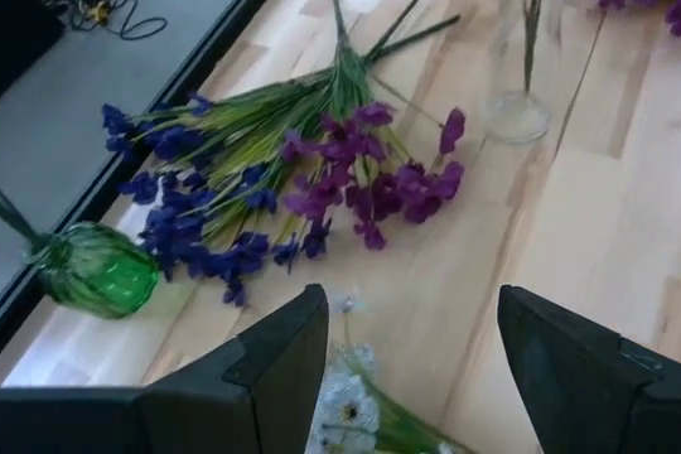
[request] If a person looks straight into the lens, is the blossom at (x=454, y=125) on their left side relative to the green vase at (x=98, y=271)?
a) yes
b) no
[reply] a)
[request] Measuring sideways from the green vase at (x=98, y=271), which edge of the frame, left or right, could a ruler reach in the shortest distance?
a) left
b) right
[reply] a)
[request] A person stands in front of the camera, facing it. Which of their hands, left or right, is nearer to the blossom at (x=454, y=125)?
a) left
b) right
[reply] a)
[request] After rotating the image 180 degrees, would the blossom at (x=454, y=125) be shown higher than the green vase at (x=98, y=271)?
a) yes
b) no
[reply] b)
